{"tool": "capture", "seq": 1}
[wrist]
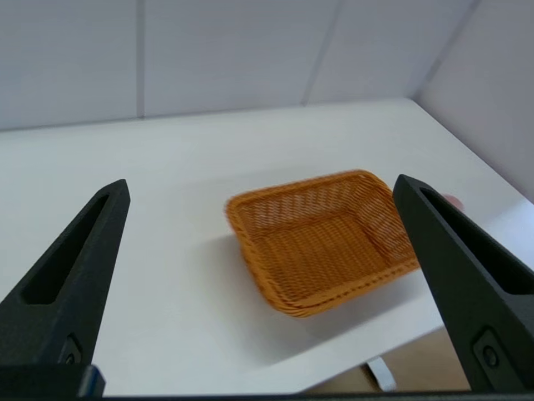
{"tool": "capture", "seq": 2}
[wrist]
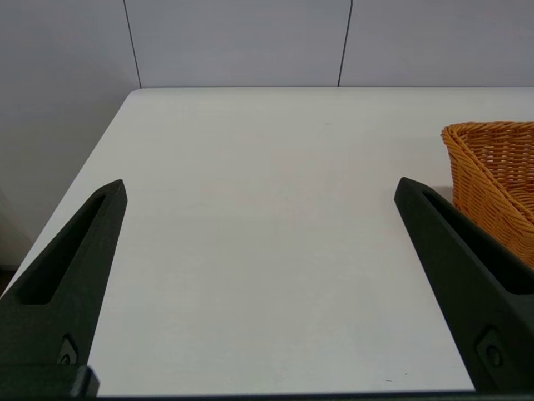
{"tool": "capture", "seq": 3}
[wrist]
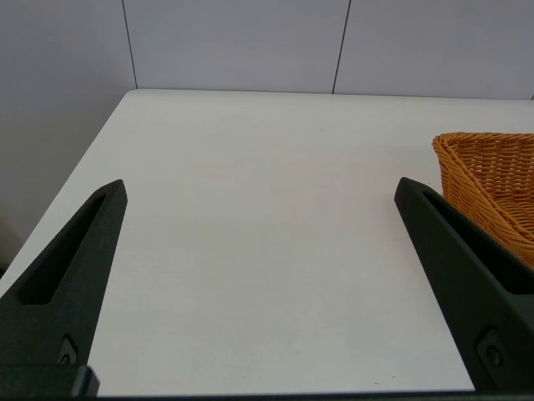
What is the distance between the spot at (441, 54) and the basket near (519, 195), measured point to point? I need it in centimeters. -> 33.7
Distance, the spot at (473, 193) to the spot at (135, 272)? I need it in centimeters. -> 33.9
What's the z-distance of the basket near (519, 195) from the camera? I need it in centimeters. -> 48.4
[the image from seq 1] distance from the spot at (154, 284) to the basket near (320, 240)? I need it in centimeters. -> 27.8
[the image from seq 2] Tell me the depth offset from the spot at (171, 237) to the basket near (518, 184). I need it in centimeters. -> 8.3
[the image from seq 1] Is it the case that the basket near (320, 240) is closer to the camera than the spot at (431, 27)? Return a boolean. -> true
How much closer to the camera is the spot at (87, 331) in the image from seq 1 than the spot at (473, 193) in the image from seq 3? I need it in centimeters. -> 27.6
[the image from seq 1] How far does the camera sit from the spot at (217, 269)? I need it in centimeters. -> 53.2
